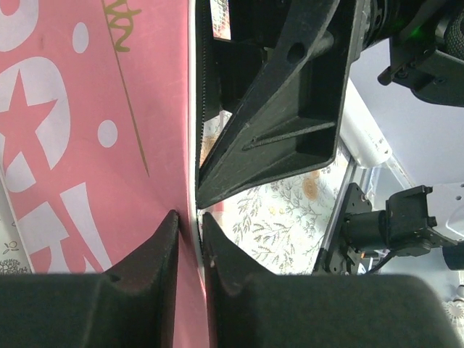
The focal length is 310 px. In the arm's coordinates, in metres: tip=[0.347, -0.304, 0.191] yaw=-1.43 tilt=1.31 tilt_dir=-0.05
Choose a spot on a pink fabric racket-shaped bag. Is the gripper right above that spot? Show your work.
Pink fabric racket-shaped bag: pixel (156, 145)
Going straight down, the gripper lands at: (82, 256)
Error right in the image: about -0.022 m, after correcting for the viewing angle (in raw pixels, the point is right of the landing spot)
Error up in the image: about 0.031 m
Image right, in the arm's axes = (cos(yaw), sin(yaw)) = (cos(-1.43), sin(-1.43)) = (0.140, -0.990)
Image up, in the arm's axes = (-sin(yaw), cos(yaw)) = (0.990, 0.140)
Move = error right * image right + error up * image up = -0.022 * (0.140, -0.990) + 0.031 * (0.990, 0.140) = (0.028, 0.026) m
Goal = tip + move = (0.347, -0.304) + (0.028, 0.026) = (0.375, -0.278) m
Distance to move = sqrt(0.028^2 + 0.026^2) = 0.038 m
Lined up (within 0.02 m)? 0.038 >= 0.02, so no
